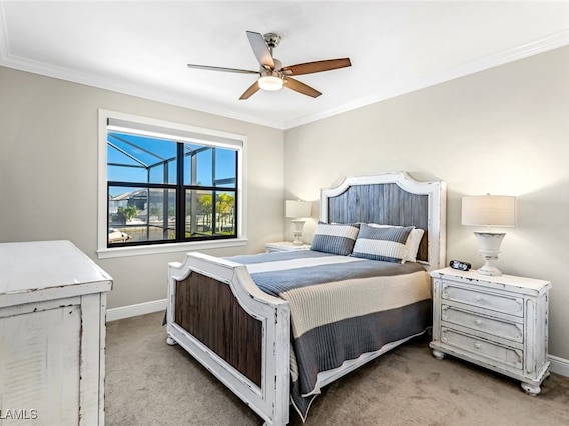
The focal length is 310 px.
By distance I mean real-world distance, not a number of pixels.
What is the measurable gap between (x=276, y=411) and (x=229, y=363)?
1.64 feet

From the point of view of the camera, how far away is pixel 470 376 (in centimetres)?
228

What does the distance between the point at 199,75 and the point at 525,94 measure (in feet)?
9.61

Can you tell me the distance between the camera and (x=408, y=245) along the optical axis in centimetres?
298

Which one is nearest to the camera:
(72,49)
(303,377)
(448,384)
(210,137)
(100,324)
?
(100,324)

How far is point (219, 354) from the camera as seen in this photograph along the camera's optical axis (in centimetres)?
213

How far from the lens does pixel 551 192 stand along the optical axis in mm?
2397

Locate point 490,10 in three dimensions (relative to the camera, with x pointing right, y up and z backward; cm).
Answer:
(139, 137, -209)

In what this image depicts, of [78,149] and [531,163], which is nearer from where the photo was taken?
[531,163]

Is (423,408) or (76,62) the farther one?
(76,62)

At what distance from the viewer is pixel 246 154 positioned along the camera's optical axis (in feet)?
14.8

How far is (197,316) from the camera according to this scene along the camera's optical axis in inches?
94.6

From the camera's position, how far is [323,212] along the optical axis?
13.6 feet

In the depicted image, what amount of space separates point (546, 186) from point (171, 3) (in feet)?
10.0

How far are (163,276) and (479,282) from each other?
327 centimetres

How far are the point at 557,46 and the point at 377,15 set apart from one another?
1.47 m

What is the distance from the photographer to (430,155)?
317 centimetres

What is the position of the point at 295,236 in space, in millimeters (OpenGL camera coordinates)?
(154, -341, -4514)

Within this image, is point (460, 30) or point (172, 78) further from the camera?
point (172, 78)

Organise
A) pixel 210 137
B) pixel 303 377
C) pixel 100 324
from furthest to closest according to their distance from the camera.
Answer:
pixel 210 137, pixel 303 377, pixel 100 324

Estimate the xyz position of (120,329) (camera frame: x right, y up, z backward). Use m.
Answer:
(-1.64, -1.17, -3.14)

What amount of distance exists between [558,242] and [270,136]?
364cm

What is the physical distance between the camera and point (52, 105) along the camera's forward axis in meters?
3.05
